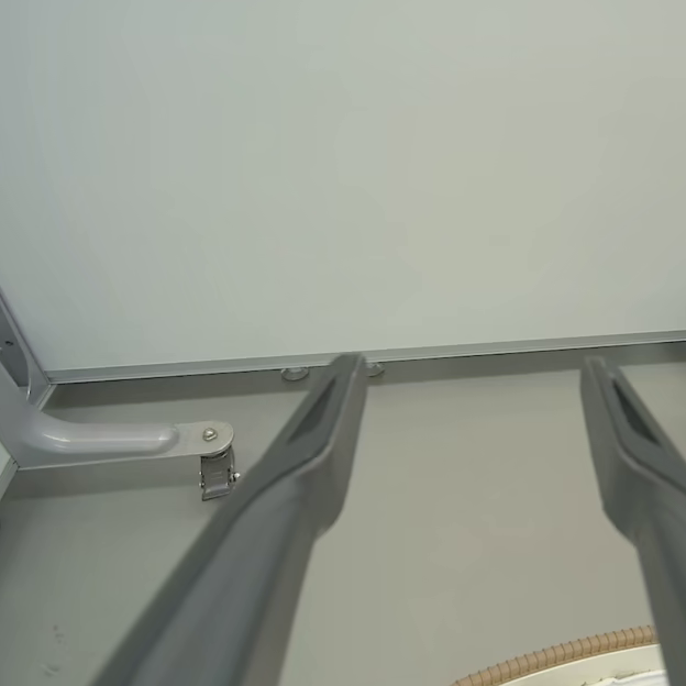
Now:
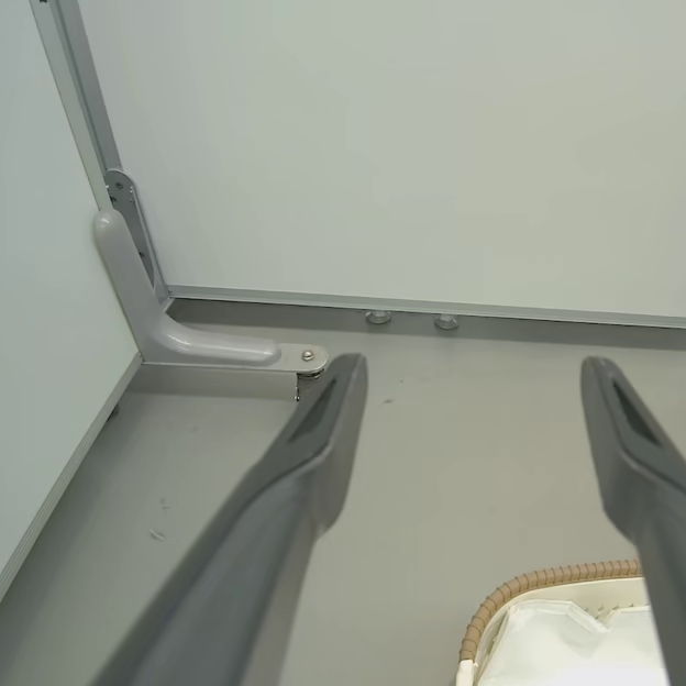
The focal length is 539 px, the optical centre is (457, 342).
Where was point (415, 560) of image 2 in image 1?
[350, 652]
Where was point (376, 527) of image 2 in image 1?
[305, 619]
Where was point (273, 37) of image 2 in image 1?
[119, 92]
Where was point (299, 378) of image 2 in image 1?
[203, 461]
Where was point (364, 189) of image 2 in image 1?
[252, 244]
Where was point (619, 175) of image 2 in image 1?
[524, 201]
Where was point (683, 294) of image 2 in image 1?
[608, 312]
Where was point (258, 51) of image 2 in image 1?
[105, 108]
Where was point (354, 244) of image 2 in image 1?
[251, 303]
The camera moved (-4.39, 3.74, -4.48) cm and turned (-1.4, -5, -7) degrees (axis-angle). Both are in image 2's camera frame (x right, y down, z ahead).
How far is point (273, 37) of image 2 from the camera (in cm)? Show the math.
Match in image 1: (119, 92)
Lens distortion: too large to triangulate
Depth by eye ≈ 51.8 cm
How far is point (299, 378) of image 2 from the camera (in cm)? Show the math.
Match in image 1: (203, 461)
Lens distortion: small
With the camera's turn undone = (203, 461) rotated by (1.4, 5, 7) degrees = (248, 416)
Disparity in x = 248 - 299 = -51 px
Pixels from centre = 248 - 457 = -209 px
Depth = (focal length * move right - pixels from centre * move ahead) / disparity = (539 * (-4.39) - (-209) * (-4.48)) / (-51) = (-2366.21 - 936.32) / (-51) = -3302.53 / (-51) = 64.8 cm
